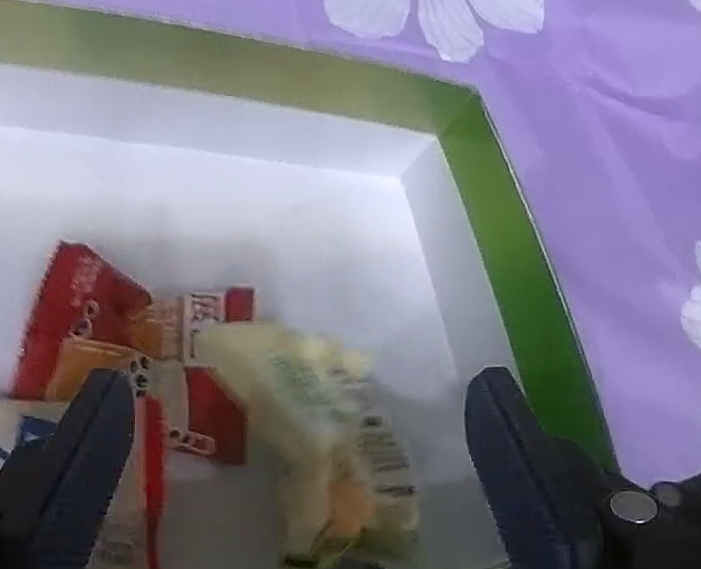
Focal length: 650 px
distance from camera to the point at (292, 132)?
That's 0.282 metres.

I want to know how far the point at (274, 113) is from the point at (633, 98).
~0.365 metres

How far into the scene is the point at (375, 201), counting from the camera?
Around 0.317 metres.

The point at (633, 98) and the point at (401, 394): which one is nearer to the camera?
The closer one is the point at (401, 394).

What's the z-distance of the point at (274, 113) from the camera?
0.269 metres from the camera.

